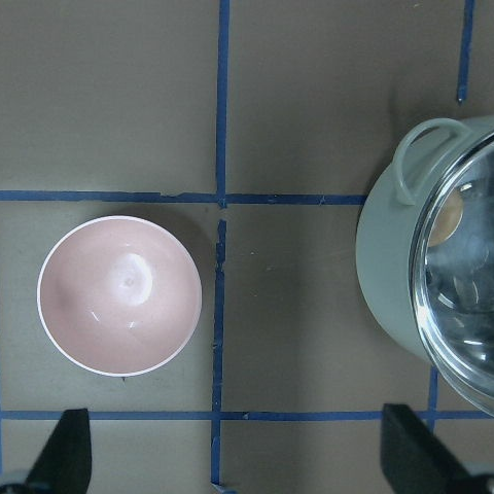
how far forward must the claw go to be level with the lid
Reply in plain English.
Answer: Along where the gripper points, the separation between its tips and the lid is 12.2 inches.
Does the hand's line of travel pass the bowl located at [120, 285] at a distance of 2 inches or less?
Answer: no
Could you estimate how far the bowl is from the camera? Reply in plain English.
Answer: The bowl sits 19.3 inches from the camera.
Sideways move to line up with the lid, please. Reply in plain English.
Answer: The left/right gap between the gripper fingers and the lid measures 10.0 inches right.
